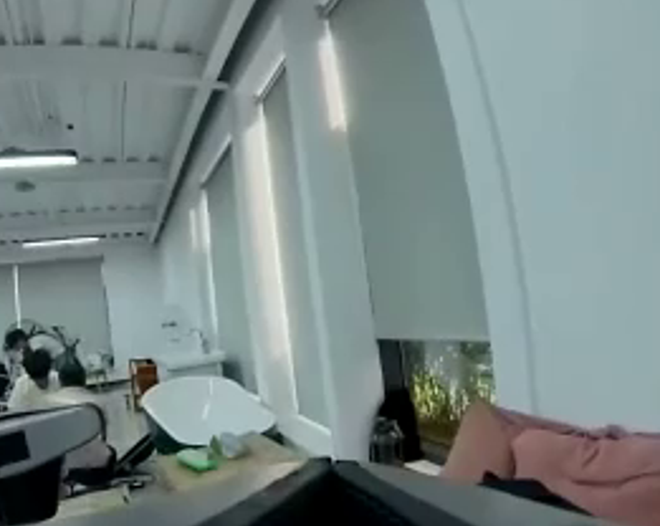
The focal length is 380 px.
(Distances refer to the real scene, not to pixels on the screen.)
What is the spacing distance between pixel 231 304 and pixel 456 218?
2.768m

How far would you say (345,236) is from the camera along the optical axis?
66.14 inches

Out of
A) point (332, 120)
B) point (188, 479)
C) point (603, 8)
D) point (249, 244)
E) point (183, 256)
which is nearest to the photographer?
point (603, 8)

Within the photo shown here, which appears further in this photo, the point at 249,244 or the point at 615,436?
the point at 249,244

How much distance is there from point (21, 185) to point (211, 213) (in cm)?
209.8

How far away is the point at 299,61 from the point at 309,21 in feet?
0.938

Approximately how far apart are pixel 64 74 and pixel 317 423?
9.366ft

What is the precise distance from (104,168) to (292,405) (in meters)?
3.370

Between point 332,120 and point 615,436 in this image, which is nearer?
point 615,436

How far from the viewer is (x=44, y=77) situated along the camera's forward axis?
2.090 m

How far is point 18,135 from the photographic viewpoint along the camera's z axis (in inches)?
118.46

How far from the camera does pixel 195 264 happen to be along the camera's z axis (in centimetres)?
411.5

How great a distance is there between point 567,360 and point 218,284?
358.3 centimetres

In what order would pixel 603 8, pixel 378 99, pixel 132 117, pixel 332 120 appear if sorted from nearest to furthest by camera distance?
pixel 603 8 → pixel 378 99 → pixel 332 120 → pixel 132 117

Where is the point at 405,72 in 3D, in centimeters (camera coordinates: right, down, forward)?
(29.3, -74.4, 138.6)

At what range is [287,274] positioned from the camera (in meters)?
2.433

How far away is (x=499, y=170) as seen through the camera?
827 mm

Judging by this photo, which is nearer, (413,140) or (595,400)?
(595,400)

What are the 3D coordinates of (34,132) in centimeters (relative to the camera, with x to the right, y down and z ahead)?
(-286.9, -128.5, 307.6)

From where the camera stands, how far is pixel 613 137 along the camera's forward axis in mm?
604

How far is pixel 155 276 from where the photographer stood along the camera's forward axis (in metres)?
4.724

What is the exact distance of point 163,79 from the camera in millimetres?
2478

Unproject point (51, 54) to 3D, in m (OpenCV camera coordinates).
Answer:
(-1.895, -1.440, 2.092)
